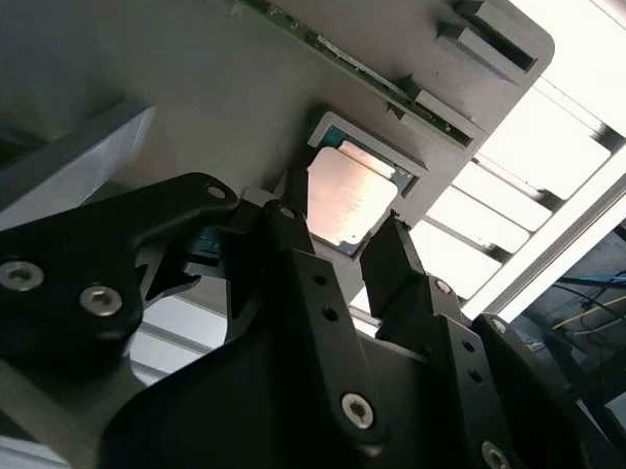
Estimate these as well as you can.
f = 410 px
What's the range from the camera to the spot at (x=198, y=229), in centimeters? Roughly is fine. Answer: Roughly 10 cm from the viewpoint.
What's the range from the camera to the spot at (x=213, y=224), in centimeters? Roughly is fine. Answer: Roughly 11 cm from the viewpoint.
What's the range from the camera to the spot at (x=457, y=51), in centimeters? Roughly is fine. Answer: Roughly 17 cm from the viewpoint.
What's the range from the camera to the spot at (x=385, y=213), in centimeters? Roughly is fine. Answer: Roughly 21 cm from the viewpoint.
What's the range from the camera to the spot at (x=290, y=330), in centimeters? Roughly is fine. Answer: Roughly 8 cm from the viewpoint.
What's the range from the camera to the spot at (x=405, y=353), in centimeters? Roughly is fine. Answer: Roughly 9 cm from the viewpoint.
